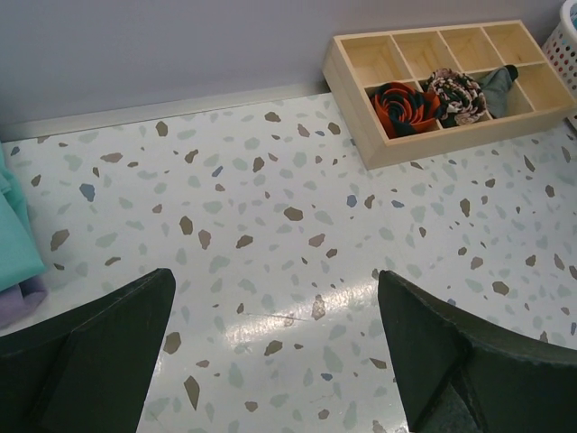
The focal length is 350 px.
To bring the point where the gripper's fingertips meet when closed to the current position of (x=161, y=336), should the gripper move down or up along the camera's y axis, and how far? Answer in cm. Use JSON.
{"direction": "down", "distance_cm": 2.1}

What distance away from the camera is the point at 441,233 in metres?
0.41

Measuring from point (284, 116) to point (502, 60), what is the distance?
306mm

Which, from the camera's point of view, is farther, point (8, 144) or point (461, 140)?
point (461, 140)

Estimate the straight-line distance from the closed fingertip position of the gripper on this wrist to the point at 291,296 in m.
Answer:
0.21

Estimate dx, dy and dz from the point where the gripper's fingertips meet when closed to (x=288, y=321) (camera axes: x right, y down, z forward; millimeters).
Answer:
(2, 74, 191)

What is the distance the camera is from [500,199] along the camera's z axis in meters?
0.45

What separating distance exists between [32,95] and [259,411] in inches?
14.94

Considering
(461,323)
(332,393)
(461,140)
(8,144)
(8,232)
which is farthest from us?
(461,140)

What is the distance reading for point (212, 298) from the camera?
1.093 feet

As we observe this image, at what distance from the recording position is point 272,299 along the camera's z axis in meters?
0.34

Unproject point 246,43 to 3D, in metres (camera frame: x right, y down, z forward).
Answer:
(-0.053, -0.195, 0.388)

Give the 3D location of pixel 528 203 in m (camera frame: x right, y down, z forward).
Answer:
(0.306, -0.021, 0.454)

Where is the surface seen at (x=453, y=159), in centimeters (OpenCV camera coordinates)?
(20.7, -7.8, 45.6)

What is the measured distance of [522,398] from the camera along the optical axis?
5.7 cm

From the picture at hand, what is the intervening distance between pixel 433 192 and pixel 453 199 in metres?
0.03

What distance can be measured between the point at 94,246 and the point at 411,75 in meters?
0.40

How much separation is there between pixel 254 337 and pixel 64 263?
187 millimetres

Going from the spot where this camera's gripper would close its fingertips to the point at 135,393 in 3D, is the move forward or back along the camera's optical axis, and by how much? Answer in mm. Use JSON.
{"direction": "back", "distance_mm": 37}

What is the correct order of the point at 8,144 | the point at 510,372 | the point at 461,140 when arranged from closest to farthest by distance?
the point at 510,372
the point at 8,144
the point at 461,140

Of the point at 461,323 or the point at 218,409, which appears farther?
the point at 218,409

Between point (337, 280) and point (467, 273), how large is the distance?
15.6cm

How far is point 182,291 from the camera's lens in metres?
0.33

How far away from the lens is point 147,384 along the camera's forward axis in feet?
0.40

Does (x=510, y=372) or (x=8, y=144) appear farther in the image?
(x=8, y=144)

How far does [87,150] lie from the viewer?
364 mm

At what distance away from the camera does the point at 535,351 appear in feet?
0.22
